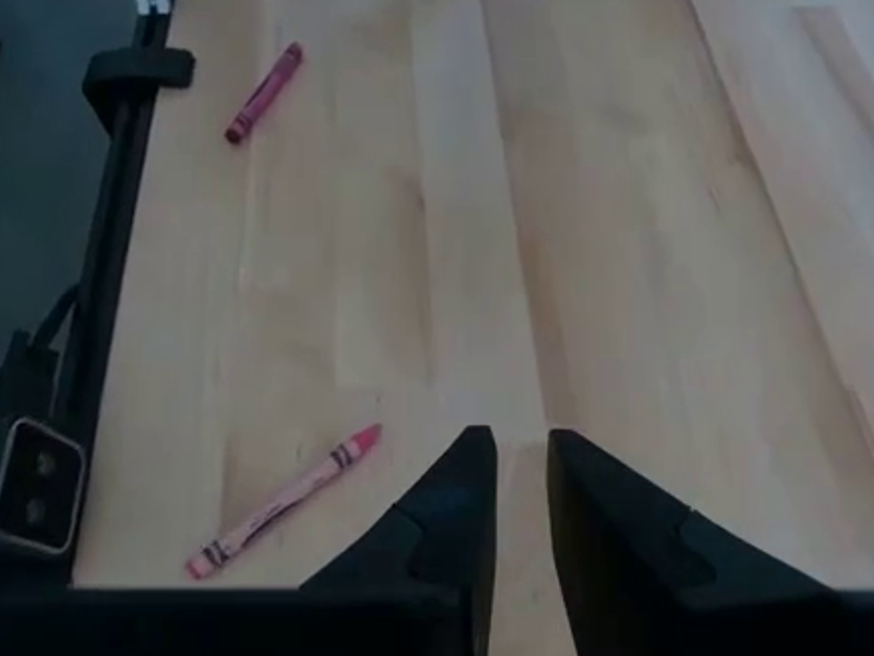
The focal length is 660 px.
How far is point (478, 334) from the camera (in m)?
0.308
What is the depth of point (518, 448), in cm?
28.2
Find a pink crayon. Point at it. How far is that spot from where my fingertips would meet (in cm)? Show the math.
Where the fingertips would meet: at (526, 451), depth: about 10.9 cm
Pink crayon: at (225, 546), depth: about 25.8 cm
Forward = object depth - fingertip depth = 25.8 - 10.9 = 14.9 cm
Right of the fingertips: about -10.5 cm
Down from the fingertips: about 6.3 cm
Distance = sqrt(forward^2 + right^2 + down^2) = sqrt(14.9^2 + (-10.5)^2 + 6.3^2) = 19.3 cm
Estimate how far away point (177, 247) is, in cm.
32.8
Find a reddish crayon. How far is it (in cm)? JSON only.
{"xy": [291, 57], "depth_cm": 38.7}
